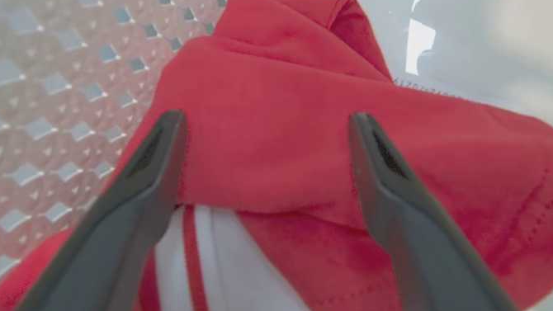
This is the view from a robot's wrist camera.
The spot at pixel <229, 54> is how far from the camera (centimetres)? 12.6
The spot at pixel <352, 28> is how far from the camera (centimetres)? 15.3
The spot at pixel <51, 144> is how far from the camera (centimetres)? 9.5
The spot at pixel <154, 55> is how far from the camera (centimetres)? 11.9
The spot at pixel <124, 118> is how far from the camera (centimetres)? 11.7
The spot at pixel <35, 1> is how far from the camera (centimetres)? 7.7
